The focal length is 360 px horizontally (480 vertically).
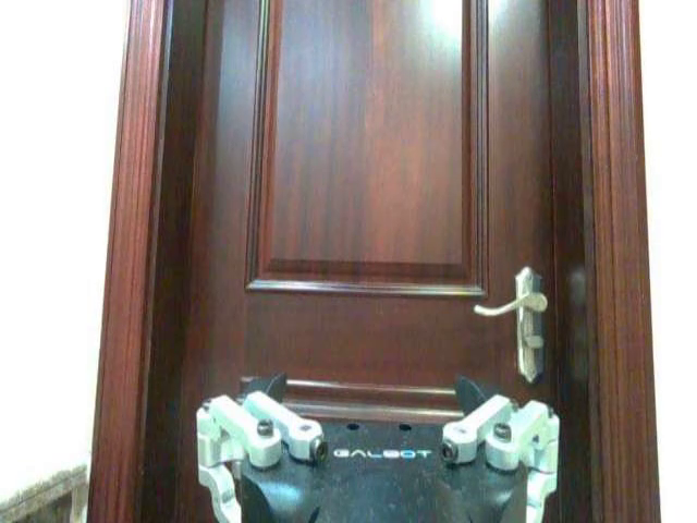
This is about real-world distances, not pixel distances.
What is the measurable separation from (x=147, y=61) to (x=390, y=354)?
1.827 feet

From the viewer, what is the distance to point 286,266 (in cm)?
64.9

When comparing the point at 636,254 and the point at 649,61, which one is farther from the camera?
the point at 649,61

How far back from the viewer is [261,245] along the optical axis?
65.6 centimetres

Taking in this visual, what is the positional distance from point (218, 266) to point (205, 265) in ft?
0.082

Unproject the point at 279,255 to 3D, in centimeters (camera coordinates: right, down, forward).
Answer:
(-13.8, -1.3, 65.2)

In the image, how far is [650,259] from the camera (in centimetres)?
50.8

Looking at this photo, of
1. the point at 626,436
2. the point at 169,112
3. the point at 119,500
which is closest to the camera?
the point at 626,436

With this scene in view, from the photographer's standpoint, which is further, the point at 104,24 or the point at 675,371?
the point at 104,24

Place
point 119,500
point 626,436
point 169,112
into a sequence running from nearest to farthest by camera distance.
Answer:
point 626,436 → point 119,500 → point 169,112

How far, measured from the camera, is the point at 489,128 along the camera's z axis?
0.642 meters

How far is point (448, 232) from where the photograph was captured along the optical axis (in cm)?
63.1

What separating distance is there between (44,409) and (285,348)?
1.264 ft

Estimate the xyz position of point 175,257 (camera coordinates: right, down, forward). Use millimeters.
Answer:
(-311, -9, 613)

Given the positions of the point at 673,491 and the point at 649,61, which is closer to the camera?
the point at 673,491

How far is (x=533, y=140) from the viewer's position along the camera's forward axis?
24.86 inches

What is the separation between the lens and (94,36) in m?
0.630

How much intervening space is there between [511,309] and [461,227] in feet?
0.450

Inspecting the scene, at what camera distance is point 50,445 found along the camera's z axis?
1.811 feet

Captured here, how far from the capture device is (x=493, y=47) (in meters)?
0.655

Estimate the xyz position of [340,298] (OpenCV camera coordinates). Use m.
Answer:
(-0.025, 0.045, 0.636)

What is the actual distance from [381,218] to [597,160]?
33.8 centimetres

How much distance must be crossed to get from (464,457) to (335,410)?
20.73 inches
